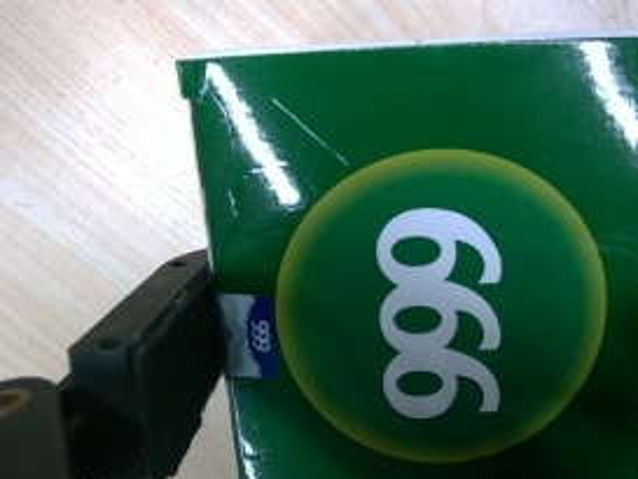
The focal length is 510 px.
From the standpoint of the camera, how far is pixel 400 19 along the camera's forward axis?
144mm

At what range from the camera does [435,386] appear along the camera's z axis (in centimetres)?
7.8

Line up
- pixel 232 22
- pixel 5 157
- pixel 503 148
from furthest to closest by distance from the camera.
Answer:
pixel 5 157
pixel 232 22
pixel 503 148

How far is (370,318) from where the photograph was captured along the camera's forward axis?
7.7cm

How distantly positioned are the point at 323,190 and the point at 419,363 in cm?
3.0

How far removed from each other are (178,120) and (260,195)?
96 mm

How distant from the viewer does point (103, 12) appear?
0.513 feet

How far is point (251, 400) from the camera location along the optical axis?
8.4 cm

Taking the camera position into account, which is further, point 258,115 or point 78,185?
point 78,185

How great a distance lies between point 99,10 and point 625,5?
0.496 feet

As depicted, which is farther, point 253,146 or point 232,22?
point 232,22

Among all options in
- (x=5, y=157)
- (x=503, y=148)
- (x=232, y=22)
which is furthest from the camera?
(x=5, y=157)

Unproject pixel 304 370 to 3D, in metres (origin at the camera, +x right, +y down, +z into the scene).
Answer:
(-0.002, 0.021, 0.081)

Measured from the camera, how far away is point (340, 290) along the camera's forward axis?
0.077 metres

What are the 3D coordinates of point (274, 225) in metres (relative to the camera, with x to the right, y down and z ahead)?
(-0.006, -0.002, 0.077)

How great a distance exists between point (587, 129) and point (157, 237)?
138mm

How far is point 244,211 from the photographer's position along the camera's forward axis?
0.077m

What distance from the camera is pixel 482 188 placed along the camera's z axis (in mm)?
70

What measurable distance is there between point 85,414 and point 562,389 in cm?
6.7

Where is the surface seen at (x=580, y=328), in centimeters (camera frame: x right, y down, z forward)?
(4.0, 1.4, 7.3)

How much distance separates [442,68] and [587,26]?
99 mm

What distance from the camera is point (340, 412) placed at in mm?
82

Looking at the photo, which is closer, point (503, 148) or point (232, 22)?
point (503, 148)
